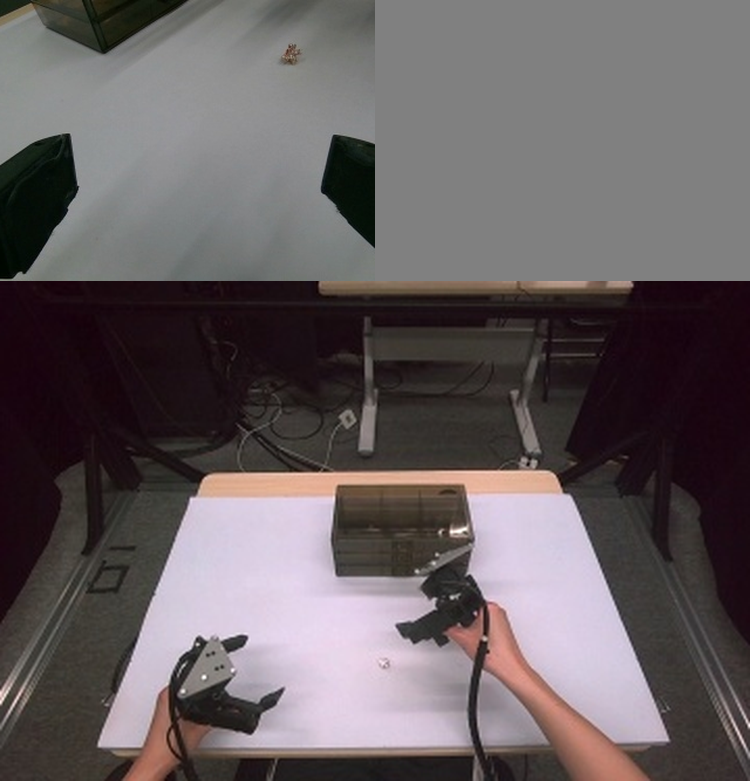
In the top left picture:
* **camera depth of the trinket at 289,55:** 23 cm
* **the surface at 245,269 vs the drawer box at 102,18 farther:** The drawer box at 102,18
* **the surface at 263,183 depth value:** 16 cm
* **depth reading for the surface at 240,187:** 16 cm
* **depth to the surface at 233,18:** 30 cm
